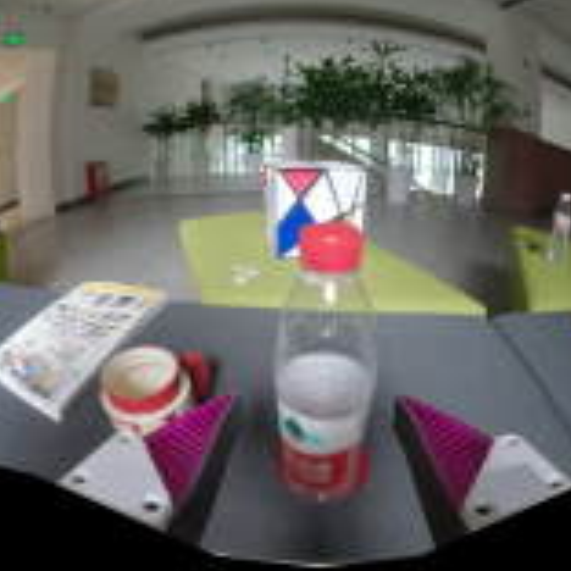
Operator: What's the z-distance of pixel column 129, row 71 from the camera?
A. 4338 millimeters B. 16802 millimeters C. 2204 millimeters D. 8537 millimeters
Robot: A.
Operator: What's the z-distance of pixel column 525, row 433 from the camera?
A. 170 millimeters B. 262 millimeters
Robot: B.
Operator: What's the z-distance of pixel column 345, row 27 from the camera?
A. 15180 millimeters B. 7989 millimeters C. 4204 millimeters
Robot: C.
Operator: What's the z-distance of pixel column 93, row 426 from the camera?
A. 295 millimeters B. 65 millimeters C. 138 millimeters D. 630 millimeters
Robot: A.
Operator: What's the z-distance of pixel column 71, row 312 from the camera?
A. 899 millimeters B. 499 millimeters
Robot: B.
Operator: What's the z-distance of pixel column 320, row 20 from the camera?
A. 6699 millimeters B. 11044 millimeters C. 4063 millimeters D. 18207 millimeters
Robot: C.
